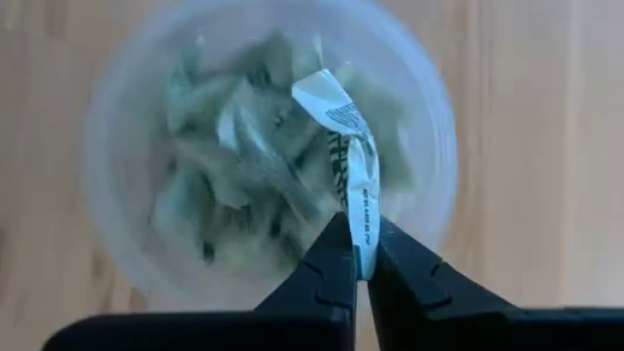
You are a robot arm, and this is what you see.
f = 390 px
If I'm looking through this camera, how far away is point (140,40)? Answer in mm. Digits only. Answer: 193
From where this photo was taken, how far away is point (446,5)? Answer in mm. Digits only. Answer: 211
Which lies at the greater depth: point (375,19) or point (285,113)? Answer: point (375,19)
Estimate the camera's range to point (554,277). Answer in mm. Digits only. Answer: 209
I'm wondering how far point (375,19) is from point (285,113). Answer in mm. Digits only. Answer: 114
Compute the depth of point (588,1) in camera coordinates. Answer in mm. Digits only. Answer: 220
